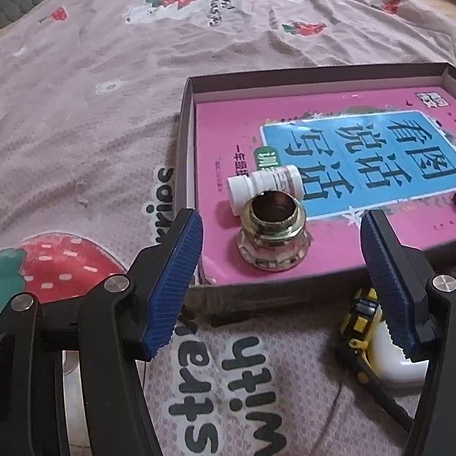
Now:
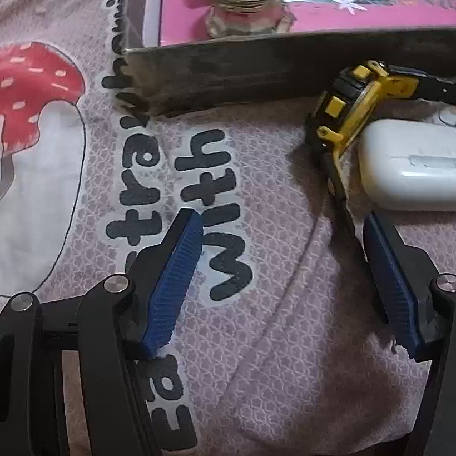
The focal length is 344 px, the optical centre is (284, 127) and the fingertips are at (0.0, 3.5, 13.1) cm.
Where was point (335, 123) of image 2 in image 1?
[361, 335]
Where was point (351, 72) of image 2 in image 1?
[366, 295]
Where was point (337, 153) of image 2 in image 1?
[364, 354]
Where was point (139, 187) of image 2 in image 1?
[194, 380]
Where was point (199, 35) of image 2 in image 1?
[233, 258]
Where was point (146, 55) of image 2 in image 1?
[196, 290]
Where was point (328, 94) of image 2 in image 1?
[353, 315]
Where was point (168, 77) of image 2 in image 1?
[213, 302]
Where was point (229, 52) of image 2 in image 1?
[263, 289]
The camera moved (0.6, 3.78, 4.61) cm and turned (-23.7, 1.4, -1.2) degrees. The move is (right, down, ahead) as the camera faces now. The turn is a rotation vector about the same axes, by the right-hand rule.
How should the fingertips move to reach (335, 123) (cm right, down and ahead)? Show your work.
In image 1: (361, 335)
Lens distortion: too large to triangulate
Estimated depth ~ 12.9 cm
Right of the camera = (x - centre x) * depth / focal length = (335 - 284) * 12.9 / 344 = 1.9 cm
Down from the camera = (y - centre y) * depth / focal length = (123 - 127) * 12.9 / 344 = -0.1 cm
Offset = (right, down, depth) - fingertips = (1.9, -0.1, 12.9) - (0.0, 3.5, 13.1) = (1.9, -3.6, -0.2) cm
Between the fingers? no
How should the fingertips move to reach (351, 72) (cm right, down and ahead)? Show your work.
In image 1: (366, 295)
Lens distortion: too large to triangulate
Estimated depth ~ 13.2 cm
Right of the camera = (x - centre x) * depth / focal length = (351 - 284) * 13.2 / 344 = 2.6 cm
Down from the camera = (y - centre y) * depth / focal length = (72 - 127) * 13.2 / 344 = -2.1 cm
Offset = (right, down, depth) - fingertips = (2.6, -2.1, 13.2) - (0.0, 3.5, 13.1) = (2.6, -5.6, 0.1) cm
Between the fingers? no
